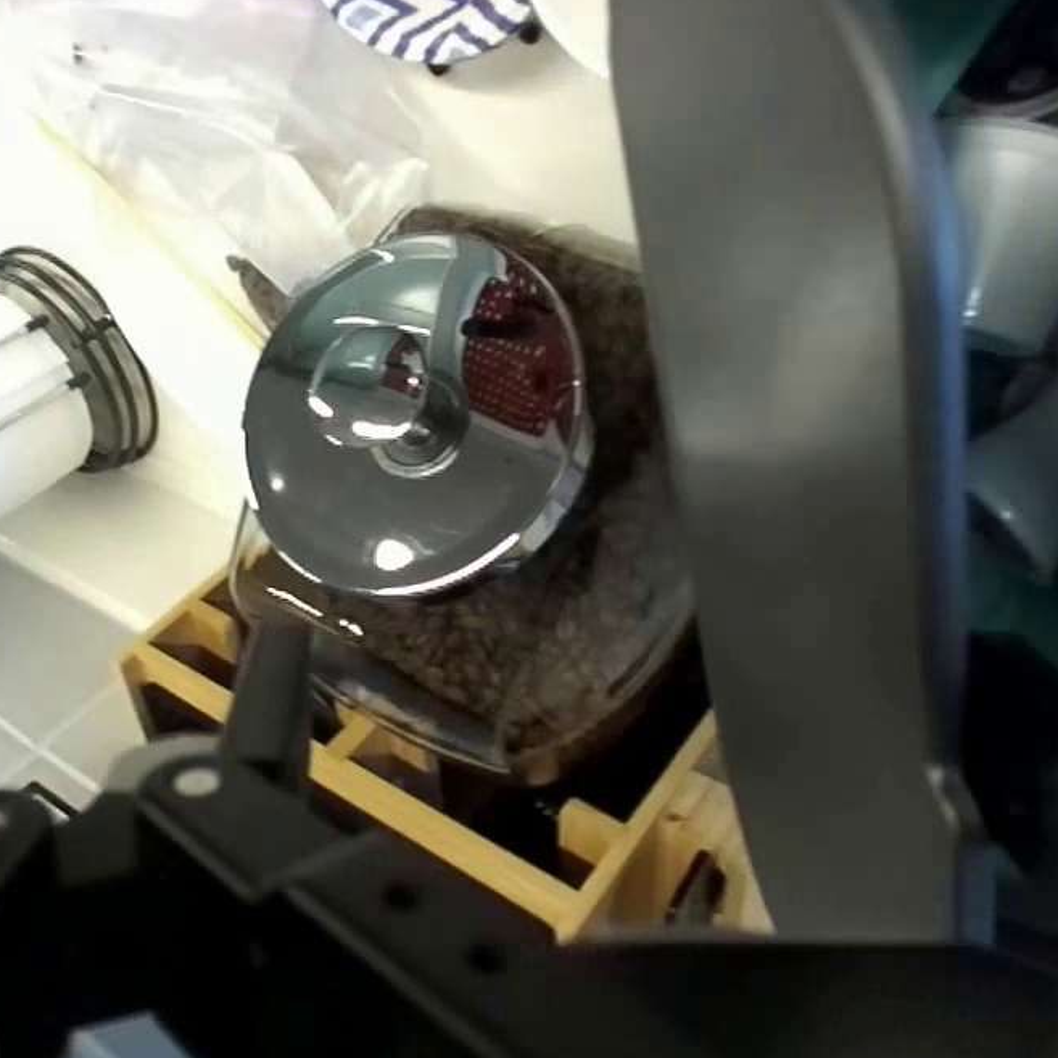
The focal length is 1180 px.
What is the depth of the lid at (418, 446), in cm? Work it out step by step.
True span ≈ 12.3 cm
Opposite edges: (394, 240), (435, 589)
Apparent span = √((435 - 394)² + (589 - 240)²) = 351 px
Distance = focal length · true span / apparent span = 1180 · 12.3 / 351 = 41.4 cm
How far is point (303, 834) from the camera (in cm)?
10.5
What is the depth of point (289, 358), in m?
0.420
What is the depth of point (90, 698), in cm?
73.1
